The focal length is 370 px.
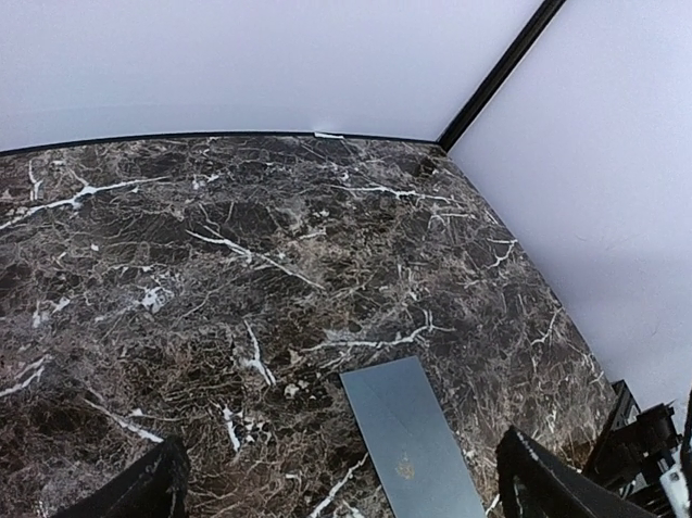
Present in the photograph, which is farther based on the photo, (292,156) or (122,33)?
(292,156)

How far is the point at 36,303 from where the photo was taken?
0.26m

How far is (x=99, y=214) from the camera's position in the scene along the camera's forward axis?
1.126 ft

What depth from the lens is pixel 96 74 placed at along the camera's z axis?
34.6 cm

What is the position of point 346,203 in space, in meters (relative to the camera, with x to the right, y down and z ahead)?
(0.000, -0.081, 0.545)

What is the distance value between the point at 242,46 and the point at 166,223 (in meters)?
0.26

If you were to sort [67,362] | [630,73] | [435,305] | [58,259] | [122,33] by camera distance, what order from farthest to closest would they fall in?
[630,73] → [435,305] → [122,33] → [58,259] → [67,362]

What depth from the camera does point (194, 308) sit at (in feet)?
1.11

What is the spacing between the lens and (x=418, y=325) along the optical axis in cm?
46.3

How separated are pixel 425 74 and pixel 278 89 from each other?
313 millimetres

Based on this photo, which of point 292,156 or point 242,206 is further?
point 292,156

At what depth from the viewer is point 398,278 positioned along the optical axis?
0.50 m

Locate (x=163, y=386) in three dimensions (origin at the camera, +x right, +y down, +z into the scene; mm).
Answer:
(-156, 109, 281)

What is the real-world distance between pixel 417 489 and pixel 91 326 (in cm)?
34.7

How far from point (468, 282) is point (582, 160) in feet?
1.34

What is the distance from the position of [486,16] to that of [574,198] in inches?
16.59

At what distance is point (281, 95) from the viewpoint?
0.55m

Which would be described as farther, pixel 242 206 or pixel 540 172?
pixel 540 172

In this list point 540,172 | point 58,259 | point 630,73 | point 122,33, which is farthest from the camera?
point 540,172

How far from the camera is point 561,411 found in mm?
492

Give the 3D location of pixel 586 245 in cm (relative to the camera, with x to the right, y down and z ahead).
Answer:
(52.1, -2.9, 69.5)

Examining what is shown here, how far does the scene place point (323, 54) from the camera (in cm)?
52.1

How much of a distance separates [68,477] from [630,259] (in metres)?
0.92
